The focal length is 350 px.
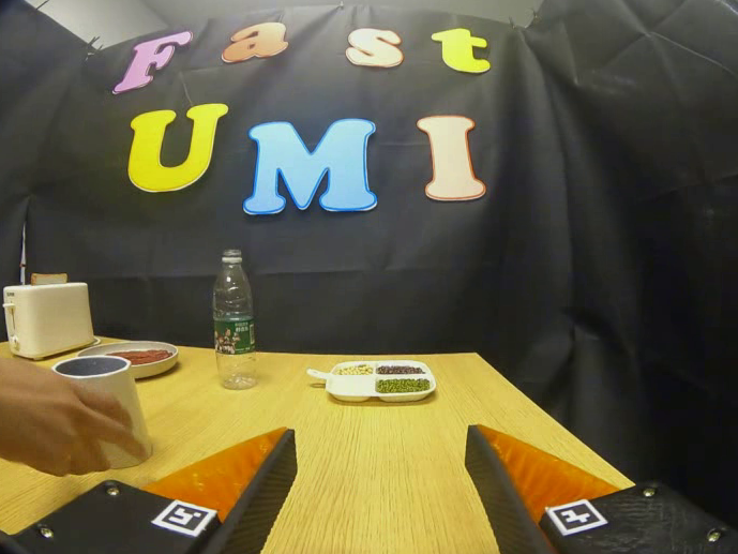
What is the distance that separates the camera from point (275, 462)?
0.111 metres

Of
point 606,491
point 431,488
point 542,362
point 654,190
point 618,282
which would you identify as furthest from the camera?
point 542,362

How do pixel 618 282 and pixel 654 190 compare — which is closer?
pixel 654 190

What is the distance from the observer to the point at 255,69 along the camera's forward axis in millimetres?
885

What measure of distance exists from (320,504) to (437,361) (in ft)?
1.591

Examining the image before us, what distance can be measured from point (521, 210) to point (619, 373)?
53.3cm

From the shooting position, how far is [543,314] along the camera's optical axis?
0.823m

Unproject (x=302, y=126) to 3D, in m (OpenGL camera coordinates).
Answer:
(-0.188, 0.477, -0.881)

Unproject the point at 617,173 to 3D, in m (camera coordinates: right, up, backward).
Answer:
(0.562, 0.285, -0.625)

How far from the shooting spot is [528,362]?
83.6 cm

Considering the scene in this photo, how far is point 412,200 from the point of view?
2.841 feet

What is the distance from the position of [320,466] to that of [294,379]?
0.302m

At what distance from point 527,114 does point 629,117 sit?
32.0 centimetres

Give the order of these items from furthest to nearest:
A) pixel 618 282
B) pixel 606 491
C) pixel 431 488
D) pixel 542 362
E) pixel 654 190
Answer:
1. pixel 542 362
2. pixel 618 282
3. pixel 654 190
4. pixel 431 488
5. pixel 606 491

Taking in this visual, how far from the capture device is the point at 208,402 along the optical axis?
419 millimetres

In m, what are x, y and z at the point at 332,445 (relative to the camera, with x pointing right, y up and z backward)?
(-0.038, -0.188, -0.307)

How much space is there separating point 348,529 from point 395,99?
1.039 metres

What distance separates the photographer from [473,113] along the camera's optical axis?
0.864m

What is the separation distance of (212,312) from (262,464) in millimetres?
840

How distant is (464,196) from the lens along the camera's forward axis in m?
0.861

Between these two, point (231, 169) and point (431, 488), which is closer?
point (431, 488)

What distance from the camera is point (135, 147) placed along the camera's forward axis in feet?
2.811
